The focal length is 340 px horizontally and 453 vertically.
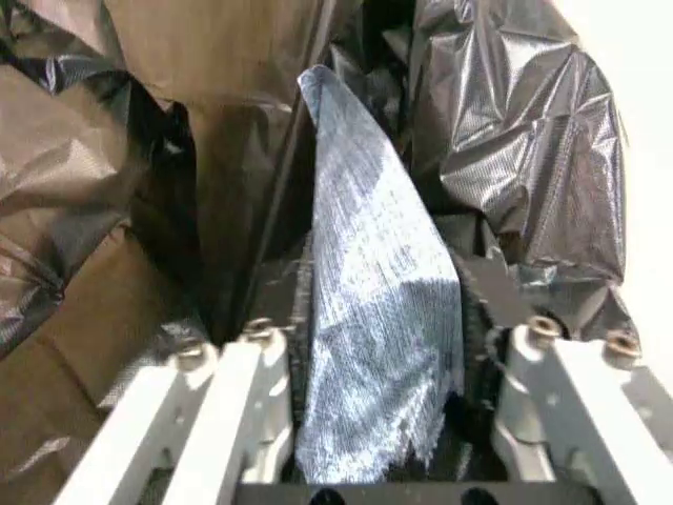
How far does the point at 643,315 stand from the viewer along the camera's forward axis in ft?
0.750

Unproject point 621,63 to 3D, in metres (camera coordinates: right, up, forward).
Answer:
(0.188, 0.093, 0.223)

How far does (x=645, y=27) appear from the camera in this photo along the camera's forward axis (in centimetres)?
21.9

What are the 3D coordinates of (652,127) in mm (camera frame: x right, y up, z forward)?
(206, 61, 221)

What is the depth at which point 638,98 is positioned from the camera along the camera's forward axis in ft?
0.729

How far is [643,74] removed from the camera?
0.725 ft

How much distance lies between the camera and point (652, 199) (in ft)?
0.734

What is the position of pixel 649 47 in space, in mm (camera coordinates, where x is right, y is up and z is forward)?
(202, 99, 219)

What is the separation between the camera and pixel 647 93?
0.725 ft

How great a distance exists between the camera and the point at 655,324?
0.227 metres

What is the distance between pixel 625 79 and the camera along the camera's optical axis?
22.3 cm

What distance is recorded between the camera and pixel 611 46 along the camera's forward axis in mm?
223
